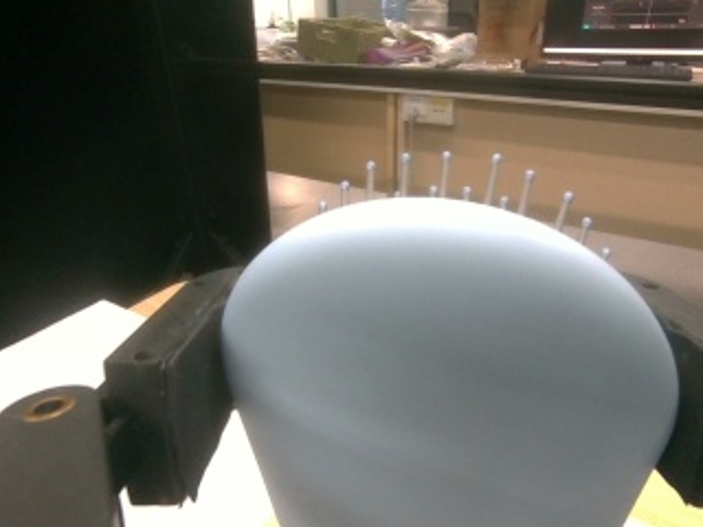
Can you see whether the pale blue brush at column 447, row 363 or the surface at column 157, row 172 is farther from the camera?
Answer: The surface at column 157, row 172 is farther.
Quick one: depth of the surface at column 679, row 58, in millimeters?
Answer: Estimated at 1409 mm.
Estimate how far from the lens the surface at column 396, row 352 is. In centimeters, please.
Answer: About 6.9 cm.
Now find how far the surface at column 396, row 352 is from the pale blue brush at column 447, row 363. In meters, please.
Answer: That's roughly 0.007 m.
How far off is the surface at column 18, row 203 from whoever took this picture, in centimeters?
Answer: The depth is 113.4 cm.
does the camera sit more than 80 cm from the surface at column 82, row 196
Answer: Yes.
